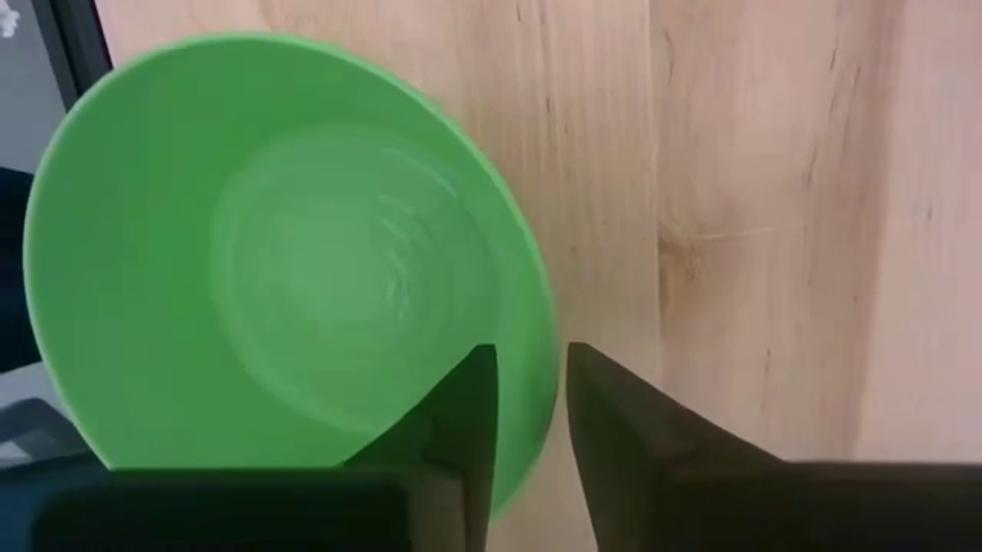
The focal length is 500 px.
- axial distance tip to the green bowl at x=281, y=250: 43 mm.
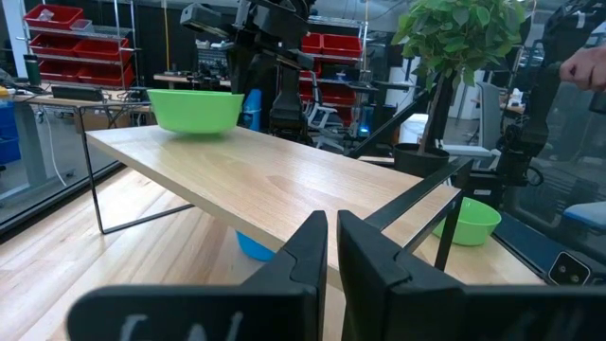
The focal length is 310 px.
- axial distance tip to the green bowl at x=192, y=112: 271 mm.
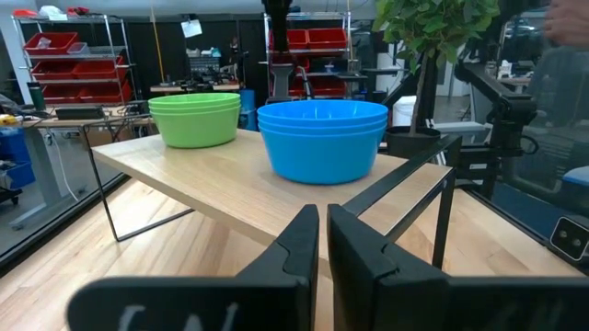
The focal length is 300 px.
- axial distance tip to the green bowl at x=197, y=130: 261 mm.
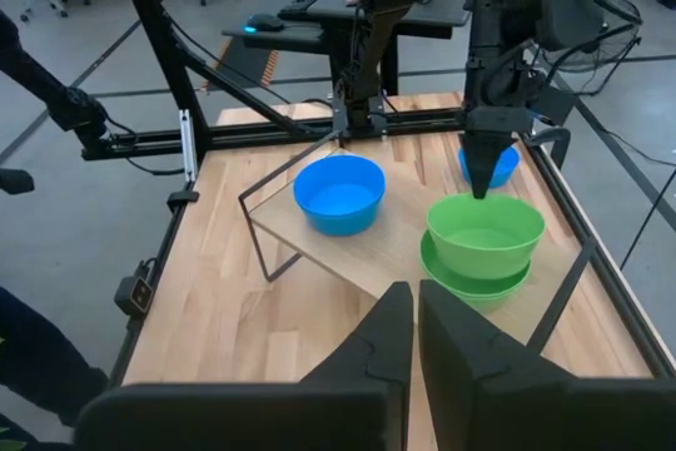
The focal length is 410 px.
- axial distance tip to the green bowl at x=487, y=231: 348 mm.
